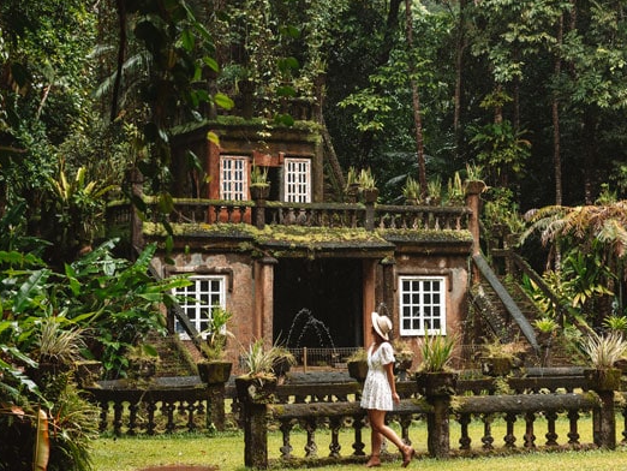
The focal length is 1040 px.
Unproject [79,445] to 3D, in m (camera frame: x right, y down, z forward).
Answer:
(-2.34, 2.10, 10.43)

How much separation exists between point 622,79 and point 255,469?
23317 millimetres

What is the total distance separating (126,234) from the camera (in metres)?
23.6

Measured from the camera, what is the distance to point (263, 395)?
11804 millimetres

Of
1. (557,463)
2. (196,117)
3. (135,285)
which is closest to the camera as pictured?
(196,117)

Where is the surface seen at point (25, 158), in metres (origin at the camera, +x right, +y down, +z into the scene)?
(-4.79, -1.29, 17.29)

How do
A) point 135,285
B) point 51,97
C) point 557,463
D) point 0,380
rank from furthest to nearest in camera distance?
point 51,97 → point 135,285 → point 557,463 → point 0,380

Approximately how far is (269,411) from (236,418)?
4.76 meters

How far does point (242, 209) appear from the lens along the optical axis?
2458 centimetres

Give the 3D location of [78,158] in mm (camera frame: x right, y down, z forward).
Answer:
(-6204, -2048, 27433)

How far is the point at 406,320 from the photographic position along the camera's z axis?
26647 millimetres

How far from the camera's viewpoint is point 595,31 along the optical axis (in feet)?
106

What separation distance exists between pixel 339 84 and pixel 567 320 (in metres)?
13.1

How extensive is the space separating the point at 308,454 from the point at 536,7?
22.2 meters

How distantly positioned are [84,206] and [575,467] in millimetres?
12933

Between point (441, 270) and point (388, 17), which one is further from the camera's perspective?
point (388, 17)

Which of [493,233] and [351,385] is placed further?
[493,233]

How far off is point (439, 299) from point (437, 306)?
200 millimetres

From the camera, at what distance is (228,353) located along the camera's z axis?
2432 cm

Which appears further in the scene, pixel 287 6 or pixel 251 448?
pixel 287 6

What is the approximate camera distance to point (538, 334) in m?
23.8

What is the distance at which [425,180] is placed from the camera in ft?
110

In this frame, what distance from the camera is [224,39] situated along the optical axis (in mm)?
26619
